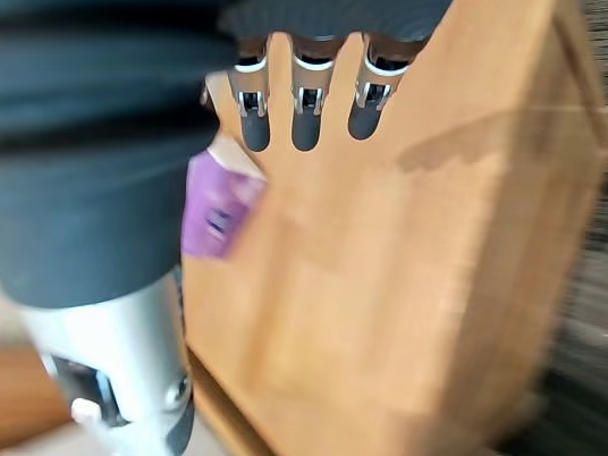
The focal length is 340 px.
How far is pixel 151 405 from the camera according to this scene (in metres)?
0.101

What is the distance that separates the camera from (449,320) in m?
0.223

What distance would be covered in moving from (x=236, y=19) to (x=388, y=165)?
23.0cm

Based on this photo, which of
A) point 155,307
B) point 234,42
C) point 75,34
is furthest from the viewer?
point 155,307

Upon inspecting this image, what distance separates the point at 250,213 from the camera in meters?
0.410

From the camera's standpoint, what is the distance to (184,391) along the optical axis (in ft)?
0.358

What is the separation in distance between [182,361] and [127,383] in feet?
0.055

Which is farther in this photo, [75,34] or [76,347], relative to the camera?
[76,347]

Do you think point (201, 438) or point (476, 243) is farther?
point (201, 438)

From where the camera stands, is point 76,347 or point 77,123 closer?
point 77,123

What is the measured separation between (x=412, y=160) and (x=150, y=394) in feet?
0.754

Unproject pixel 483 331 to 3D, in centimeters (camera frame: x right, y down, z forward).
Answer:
(13.5, 7.8, 26.4)

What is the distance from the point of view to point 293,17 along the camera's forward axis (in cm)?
6.7

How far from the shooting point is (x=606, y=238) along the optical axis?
503 millimetres

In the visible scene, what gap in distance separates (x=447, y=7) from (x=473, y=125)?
0.180m

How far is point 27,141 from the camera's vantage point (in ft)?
0.148

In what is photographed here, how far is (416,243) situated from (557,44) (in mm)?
158

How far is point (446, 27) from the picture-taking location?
10.17 inches

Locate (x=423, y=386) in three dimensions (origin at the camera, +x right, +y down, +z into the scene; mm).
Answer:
(78, 104, 228)

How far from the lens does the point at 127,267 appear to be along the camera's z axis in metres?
0.065

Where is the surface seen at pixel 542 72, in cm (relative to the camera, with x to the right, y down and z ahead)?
(15.3, -10.0, 22.6)

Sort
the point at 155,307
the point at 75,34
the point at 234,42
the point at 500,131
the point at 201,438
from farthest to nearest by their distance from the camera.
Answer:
the point at 201,438 > the point at 500,131 > the point at 155,307 > the point at 234,42 > the point at 75,34

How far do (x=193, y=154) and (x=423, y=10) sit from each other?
2.22 inches
